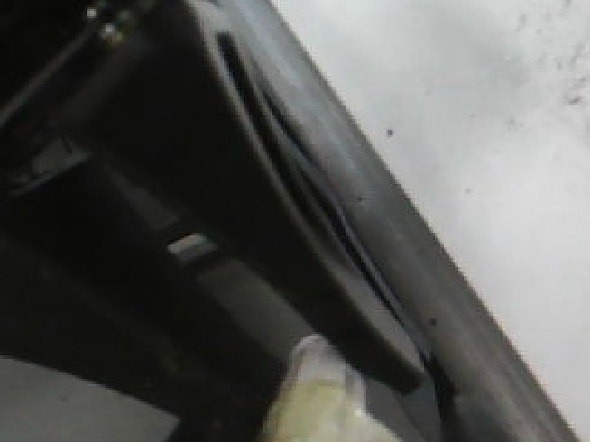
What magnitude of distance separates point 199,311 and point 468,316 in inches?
3.96

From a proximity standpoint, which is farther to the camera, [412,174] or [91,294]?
[412,174]

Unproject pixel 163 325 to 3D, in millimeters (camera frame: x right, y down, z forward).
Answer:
(-21, 17, 145)

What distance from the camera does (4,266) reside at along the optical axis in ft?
0.443

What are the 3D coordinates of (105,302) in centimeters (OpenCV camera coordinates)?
(-3.0, 1.3, 14.0)

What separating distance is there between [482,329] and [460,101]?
63 mm

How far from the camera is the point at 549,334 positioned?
0.706 feet

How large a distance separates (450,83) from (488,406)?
90 mm

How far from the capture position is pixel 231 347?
155mm

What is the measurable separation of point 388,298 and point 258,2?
13.6cm

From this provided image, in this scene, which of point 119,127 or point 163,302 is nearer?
point 119,127

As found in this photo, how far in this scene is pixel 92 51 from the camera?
0.122 m

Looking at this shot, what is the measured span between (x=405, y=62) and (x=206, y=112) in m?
0.147

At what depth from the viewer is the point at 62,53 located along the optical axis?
0.122 m

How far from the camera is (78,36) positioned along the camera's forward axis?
122 millimetres

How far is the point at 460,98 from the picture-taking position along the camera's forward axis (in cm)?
24.5

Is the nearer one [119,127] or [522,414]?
[119,127]

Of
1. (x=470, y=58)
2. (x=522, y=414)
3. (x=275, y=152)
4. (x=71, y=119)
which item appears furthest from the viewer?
(x=470, y=58)

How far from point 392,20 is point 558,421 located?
0.425 ft

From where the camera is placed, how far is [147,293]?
14.8 cm

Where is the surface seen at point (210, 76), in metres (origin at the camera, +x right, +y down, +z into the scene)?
(-0.012, -0.021, 0.128)

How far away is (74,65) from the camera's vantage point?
0.403 ft

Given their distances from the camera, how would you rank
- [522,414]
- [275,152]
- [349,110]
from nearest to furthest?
[275,152], [522,414], [349,110]
